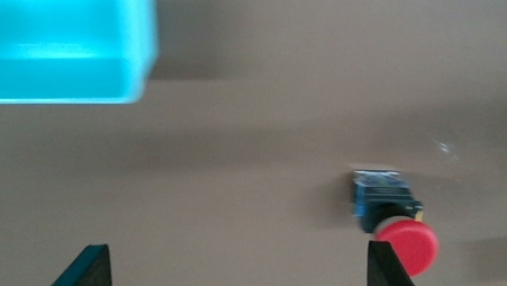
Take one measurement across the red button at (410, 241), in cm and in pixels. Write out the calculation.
Physical size ≈ 3.6 cm
Edges: (391, 222), (432, 264)
Apparent size = √((432 − 391)² + (264 − 222)²) = 59 px
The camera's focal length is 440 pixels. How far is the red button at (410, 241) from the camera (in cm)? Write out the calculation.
Depth = focal length × physical size ÷ apparent size = 440 × 3.6 ÷ 59 = 26.8 cm
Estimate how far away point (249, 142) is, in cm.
31.1
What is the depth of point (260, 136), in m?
0.31
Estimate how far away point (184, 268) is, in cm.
33.9
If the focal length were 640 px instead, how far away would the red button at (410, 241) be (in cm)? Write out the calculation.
Depth = focal length × physical size ÷ apparent size = 640 × 3.6 ÷ 59 = 39.1 cm
